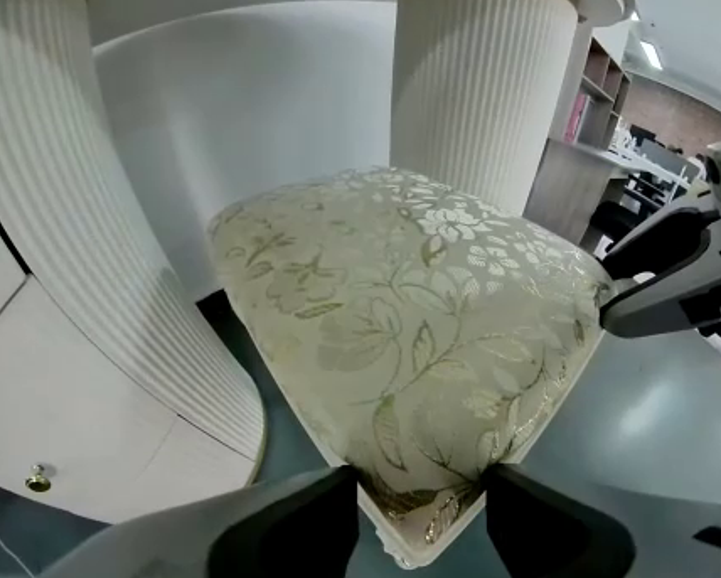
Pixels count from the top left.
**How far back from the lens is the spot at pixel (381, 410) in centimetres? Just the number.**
9.0

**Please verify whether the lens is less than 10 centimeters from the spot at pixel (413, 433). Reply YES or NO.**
YES.

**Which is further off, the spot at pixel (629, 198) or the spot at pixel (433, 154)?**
spot at pixel (629, 198)

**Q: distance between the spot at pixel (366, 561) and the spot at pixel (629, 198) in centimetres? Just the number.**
223.8

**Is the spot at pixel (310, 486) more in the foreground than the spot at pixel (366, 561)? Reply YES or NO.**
YES.

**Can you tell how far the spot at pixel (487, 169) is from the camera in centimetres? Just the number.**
36.2

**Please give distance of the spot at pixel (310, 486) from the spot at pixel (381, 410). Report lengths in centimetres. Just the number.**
3.8

